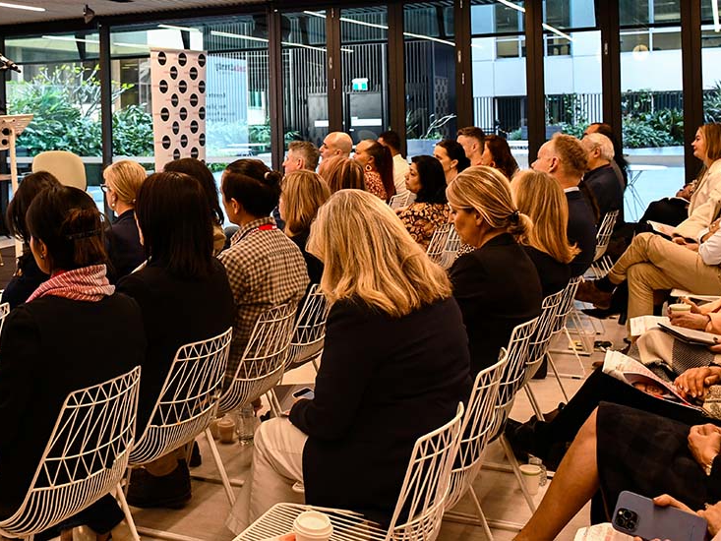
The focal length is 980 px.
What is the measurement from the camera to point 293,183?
4763 mm

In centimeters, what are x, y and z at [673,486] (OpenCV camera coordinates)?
(84, 58, 262)

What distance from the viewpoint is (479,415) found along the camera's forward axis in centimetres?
276

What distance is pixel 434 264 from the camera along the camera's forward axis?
282 centimetres

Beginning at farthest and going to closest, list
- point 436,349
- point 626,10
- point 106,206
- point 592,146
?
point 106,206, point 626,10, point 592,146, point 436,349

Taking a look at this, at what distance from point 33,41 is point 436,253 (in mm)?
8801

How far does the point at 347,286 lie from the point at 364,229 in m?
0.18

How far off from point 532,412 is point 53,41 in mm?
9928

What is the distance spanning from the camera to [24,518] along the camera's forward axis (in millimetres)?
2597

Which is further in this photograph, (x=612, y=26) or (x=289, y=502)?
(x=612, y=26)

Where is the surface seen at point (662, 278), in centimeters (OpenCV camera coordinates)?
(179, 5, 579)

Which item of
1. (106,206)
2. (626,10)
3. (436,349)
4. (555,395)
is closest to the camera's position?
(436,349)

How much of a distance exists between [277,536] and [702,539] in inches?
37.3

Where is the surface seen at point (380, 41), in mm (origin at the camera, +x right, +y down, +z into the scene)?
(223, -2591, 11115)

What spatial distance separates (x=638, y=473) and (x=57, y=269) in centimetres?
173

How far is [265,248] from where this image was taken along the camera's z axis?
3.81m

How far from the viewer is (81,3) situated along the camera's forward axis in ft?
36.5

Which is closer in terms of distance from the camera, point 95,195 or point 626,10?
point 626,10

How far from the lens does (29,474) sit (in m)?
2.65

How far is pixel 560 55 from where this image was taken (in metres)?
10.3

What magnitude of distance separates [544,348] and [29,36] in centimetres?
1084

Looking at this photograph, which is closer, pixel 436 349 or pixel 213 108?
pixel 436 349

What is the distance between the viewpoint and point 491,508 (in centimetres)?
373
